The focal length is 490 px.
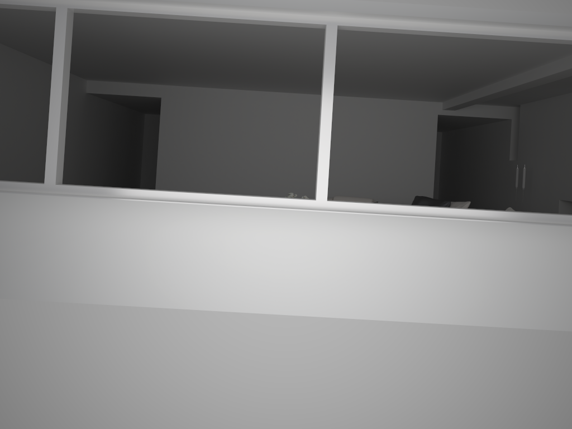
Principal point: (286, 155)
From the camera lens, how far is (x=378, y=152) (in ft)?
30.3

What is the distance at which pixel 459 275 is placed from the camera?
3860 mm

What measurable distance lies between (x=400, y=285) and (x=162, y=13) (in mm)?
2736

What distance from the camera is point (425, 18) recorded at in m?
3.47

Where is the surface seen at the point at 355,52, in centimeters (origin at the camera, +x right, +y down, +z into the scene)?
(80, -118, 564)

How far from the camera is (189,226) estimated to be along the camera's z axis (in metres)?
3.84

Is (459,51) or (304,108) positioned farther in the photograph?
(304,108)

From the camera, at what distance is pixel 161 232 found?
383 centimetres

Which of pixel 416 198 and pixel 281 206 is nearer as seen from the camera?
pixel 281 206

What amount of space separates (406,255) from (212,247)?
4.98 feet

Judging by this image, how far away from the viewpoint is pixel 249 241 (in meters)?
3.84

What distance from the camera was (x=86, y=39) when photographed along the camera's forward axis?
5.85m

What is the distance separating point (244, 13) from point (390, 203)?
6.41 meters

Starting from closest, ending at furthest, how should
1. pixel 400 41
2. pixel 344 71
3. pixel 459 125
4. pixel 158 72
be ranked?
pixel 400 41, pixel 344 71, pixel 158 72, pixel 459 125

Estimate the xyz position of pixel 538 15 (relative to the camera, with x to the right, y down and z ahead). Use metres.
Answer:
(2.00, -1.11, 3.90)

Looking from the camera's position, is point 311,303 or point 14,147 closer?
point 311,303

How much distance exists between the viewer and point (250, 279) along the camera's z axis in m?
3.84

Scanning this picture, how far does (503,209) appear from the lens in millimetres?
9423

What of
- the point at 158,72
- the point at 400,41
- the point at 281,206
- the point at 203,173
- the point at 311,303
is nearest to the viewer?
the point at 281,206

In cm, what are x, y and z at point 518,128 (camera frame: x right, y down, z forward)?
(439, -52, 929)

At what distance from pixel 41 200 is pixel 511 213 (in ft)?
11.6

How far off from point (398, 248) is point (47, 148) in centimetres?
272

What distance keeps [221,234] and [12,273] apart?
165 cm
